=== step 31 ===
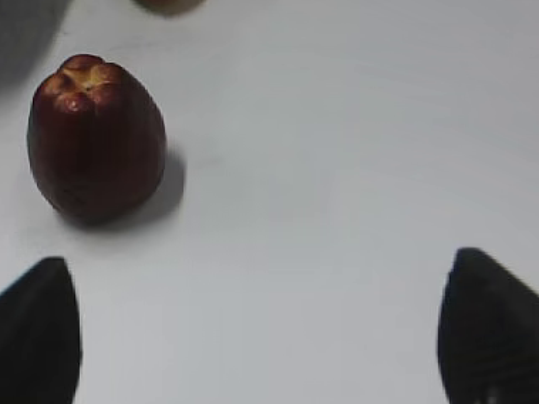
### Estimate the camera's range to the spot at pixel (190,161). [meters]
Around 0.407 m.

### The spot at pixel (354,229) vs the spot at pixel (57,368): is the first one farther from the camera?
yes

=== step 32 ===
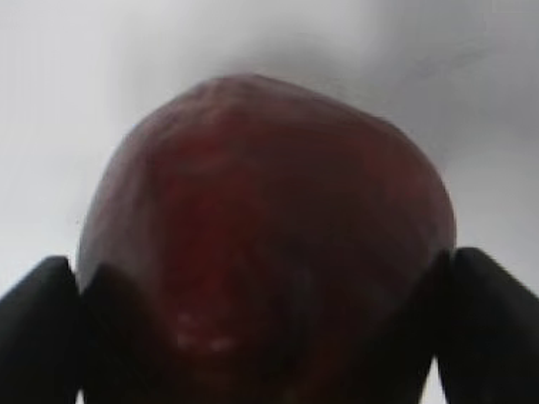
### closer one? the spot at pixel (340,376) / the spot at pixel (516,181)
The spot at pixel (340,376) is the nearer one.

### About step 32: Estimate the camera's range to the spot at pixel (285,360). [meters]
About 0.092 m from the camera.

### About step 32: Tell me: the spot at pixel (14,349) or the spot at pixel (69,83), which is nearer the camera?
That's the spot at pixel (14,349).

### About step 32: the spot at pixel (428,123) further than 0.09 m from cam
yes

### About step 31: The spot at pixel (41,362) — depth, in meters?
It's roughly 0.101 m from the lens.

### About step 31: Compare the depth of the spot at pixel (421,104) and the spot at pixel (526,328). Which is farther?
The spot at pixel (421,104) is farther.

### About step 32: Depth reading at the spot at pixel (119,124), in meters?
It's about 0.181 m away.

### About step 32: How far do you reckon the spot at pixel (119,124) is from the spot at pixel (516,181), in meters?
It's about 0.106 m.

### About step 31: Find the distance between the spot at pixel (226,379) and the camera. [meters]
Estimated at 0.336 m.

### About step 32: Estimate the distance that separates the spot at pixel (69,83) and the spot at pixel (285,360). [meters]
Close to 0.110 m.

